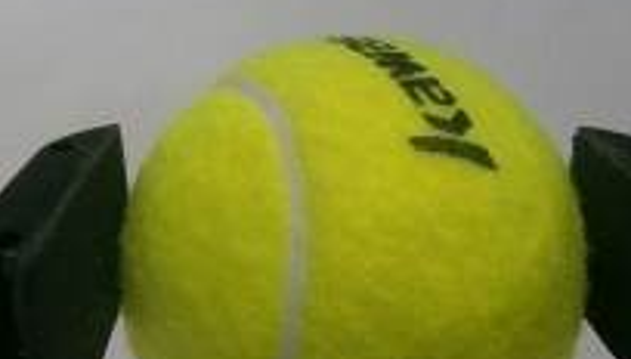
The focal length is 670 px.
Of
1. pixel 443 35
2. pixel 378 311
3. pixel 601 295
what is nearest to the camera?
pixel 378 311

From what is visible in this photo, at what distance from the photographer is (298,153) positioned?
0.221 ft

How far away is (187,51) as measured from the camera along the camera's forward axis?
241mm

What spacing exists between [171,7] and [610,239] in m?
0.198

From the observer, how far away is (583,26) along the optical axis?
301mm

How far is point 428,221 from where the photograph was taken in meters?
0.065

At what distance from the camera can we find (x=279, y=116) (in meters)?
0.070

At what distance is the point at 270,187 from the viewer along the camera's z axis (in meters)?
0.067

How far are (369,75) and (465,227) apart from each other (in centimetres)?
1.9

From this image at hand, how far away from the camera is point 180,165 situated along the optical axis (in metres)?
0.075

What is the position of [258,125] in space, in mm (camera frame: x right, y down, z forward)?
(-6, -5, 70)

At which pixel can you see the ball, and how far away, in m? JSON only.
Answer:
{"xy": [351, 267], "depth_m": 0.064}

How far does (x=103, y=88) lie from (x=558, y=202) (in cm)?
18.1

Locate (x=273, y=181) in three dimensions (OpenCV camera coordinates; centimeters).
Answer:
(-0.4, 0.0, 6.7)

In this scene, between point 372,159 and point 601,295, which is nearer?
point 372,159

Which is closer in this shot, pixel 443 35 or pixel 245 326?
pixel 245 326

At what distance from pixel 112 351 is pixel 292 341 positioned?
123 mm

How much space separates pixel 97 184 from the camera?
8.7cm
